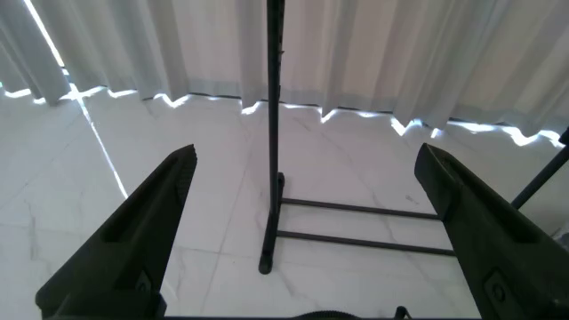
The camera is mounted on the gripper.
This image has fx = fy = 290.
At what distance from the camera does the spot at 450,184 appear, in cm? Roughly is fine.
18 cm
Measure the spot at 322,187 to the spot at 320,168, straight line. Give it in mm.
105 mm
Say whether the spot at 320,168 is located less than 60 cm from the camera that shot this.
No
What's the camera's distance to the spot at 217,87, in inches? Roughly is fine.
61 in
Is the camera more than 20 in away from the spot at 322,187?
Yes
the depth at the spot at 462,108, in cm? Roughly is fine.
144 cm
